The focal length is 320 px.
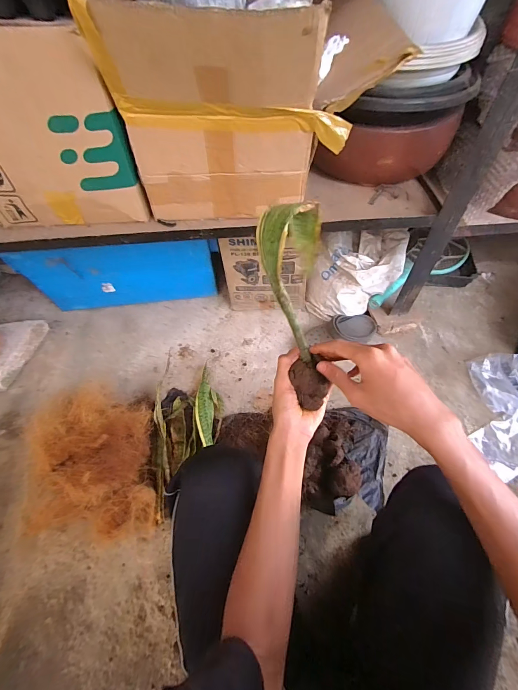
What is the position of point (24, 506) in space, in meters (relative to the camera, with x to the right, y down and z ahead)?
(-0.583, 0.402, 0.801)

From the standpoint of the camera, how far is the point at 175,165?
23.30 inches

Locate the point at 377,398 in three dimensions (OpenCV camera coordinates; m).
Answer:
(0.122, 0.055, 0.330)

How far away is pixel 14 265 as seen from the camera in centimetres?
94.5

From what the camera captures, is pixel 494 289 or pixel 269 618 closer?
pixel 269 618

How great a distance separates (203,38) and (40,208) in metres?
0.45

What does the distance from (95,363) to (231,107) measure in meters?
0.85

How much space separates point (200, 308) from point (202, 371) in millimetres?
249

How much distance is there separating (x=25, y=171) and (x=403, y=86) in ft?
2.43

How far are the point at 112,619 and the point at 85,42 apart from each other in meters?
1.03

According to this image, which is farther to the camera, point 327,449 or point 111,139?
point 327,449

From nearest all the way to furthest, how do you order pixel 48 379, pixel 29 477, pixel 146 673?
pixel 146 673 < pixel 29 477 < pixel 48 379

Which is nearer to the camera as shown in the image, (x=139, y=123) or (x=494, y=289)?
(x=139, y=123)

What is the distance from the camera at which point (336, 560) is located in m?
0.70

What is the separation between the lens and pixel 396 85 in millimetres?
635

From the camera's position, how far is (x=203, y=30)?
390 millimetres

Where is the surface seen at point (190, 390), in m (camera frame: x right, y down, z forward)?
(-0.194, 0.131, 0.915)

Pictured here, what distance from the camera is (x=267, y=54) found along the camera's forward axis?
16.36 inches

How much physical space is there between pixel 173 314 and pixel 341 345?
826 millimetres

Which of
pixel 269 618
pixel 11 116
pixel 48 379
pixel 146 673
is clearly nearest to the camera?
pixel 269 618

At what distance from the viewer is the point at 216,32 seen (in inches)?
15.43

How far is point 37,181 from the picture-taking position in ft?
1.98

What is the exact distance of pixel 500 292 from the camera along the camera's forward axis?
42.22 inches
